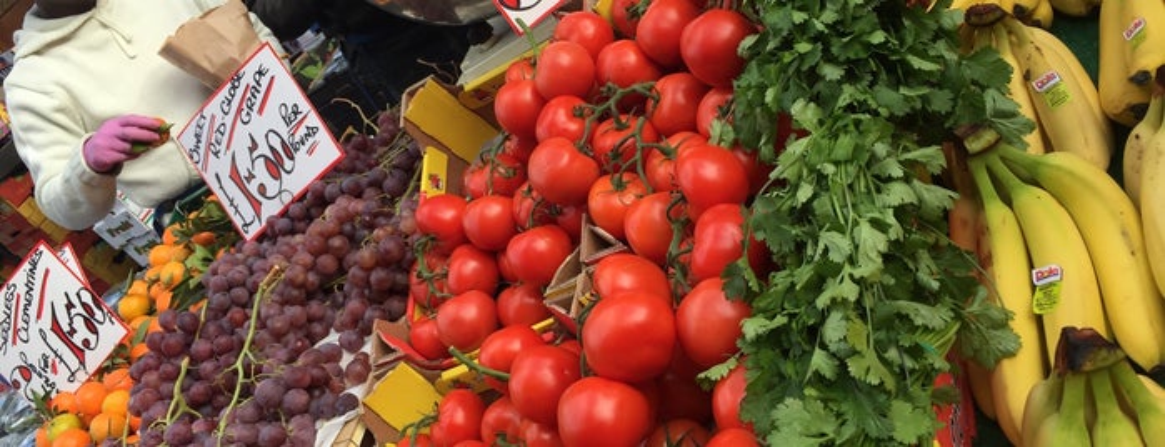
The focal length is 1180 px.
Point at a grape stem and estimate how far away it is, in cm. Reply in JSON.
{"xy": [247, 342], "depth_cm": 118.3}
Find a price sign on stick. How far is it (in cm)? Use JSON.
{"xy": [259, 142], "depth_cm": 128.0}
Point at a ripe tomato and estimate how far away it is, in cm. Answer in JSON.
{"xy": [630, 336], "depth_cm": 81.3}
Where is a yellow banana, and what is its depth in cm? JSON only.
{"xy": [1054, 259], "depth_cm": 89.0}
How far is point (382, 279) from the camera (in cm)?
118.4
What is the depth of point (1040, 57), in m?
1.038
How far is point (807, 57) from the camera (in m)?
0.838
